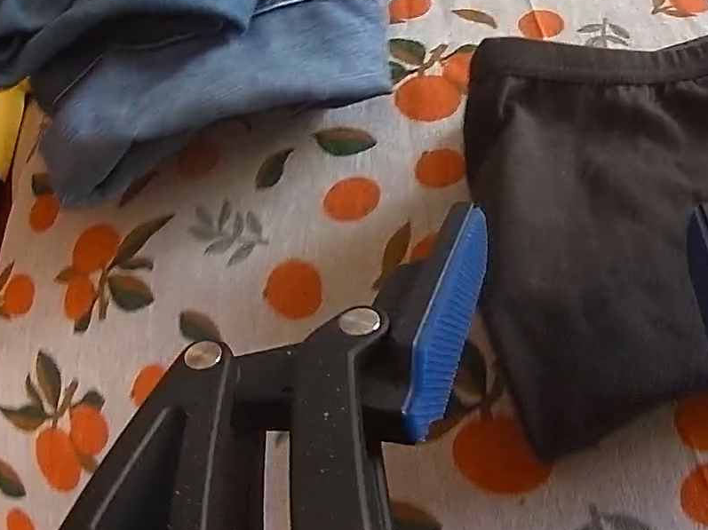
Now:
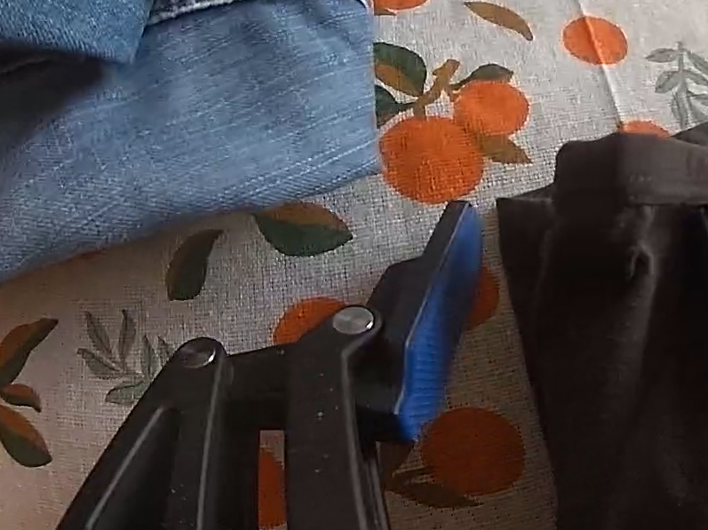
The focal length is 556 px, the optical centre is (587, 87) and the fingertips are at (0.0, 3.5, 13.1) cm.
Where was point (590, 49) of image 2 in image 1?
[536, 29]
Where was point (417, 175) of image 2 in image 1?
[419, 107]
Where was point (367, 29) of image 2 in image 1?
[380, 15]
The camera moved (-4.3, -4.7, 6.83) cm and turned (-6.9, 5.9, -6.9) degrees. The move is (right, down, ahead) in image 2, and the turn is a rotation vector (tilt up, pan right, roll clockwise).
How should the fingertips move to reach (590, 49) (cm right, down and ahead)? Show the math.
In image 1: (536, 29)
Lens distortion: small
With the camera's turn undone = (536, 29) rotated by (6.9, -5.9, 6.9) degrees = (488, -51)
Shift in x = 488 - 590 = -102 px
Pixels from centre = 488 - 587 = -99 px
Depth = (focal length * move right - pixels from centre * move ahead) / shift = (556 * (-4.3) - (-99) * 6.83) / (-102) = (-2390.8 - (-676.17)) / (-102) = -1714.63 / (-102) = 16.8 cm
Right of the camera = (x - centre x) * depth / focal length = (590 - 587) * 16.8 / 556 = 0.1 cm
Down from the camera = (y - centre y) * depth / focal length = (49 - 87) * 16.8 / 556 = -1.1 cm
From the fingertips = (right, down, depth) - fingertips = (0.1, -1.1, 16.8) - (0.0, 3.5, 13.1) = (0.1, -4.6, 3.7) cm
Between the fingers? no
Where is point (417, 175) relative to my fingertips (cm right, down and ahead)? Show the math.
In image 1: (419, 107)
Lens distortion: small
With the camera's turn undone = (419, 107) rotated by (6.9, -5.9, 6.9) degrees = (356, 15)
Shift in y = 15 - 175 = -160 px
Pixels from centre = 15 - 87 = -72 px
Depth = (focal length * move down - pixels from centre * move ahead) / shift = (556 * (-4.7) - (-72) * 6.83) / (-160) = (-2613.2 - (-491.76)) / (-160) = -2121.44 / (-160) = 13.3 cm
Right of the camera ≈ -4.2 cm
Down from the camera ≈ 2.2 cm
From the fingertips = (right, down, depth) - fingertips = (-4.2, 2.2, 13.3) - (0.0, 3.5, 13.1) = (-4.2, -1.3, 0.2) cm
Between the fingers? maybe
